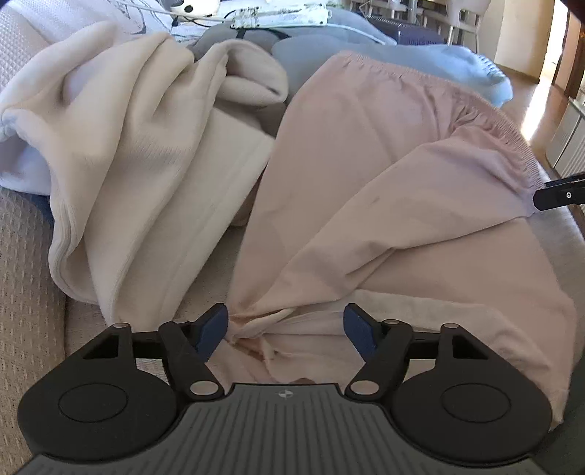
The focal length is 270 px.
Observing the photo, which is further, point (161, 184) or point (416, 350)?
point (161, 184)

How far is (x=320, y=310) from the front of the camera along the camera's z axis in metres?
0.166

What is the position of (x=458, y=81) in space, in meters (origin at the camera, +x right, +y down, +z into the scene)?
(0.208, -0.196, 0.243)

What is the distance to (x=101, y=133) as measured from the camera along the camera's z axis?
0.117 m

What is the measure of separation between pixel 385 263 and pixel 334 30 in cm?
46.8

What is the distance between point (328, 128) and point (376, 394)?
0.674 ft

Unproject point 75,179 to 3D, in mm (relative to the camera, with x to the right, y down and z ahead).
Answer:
(-103, -31, 101)

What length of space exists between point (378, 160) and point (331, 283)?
10.4cm

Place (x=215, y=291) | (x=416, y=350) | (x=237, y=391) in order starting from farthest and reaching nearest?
(x=215, y=291), (x=416, y=350), (x=237, y=391)

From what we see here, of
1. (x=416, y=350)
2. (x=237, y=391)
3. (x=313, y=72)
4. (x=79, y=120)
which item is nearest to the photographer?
(x=237, y=391)

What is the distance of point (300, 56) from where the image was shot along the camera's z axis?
0.874 ft

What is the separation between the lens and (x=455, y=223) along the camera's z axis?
176 mm

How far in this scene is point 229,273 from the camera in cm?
19.0

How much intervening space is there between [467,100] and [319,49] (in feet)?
0.604

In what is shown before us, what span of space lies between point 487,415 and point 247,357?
0.453ft

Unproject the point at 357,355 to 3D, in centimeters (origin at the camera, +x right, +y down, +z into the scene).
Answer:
(4.2, 6.9, 15.5)

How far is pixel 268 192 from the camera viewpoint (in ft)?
0.643

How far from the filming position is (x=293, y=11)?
374 millimetres

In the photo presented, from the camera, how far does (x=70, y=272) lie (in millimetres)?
117

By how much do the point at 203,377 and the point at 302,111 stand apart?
0.711 ft

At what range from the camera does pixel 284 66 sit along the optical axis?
0.260 metres

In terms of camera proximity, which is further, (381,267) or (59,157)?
(381,267)

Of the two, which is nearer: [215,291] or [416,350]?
[416,350]
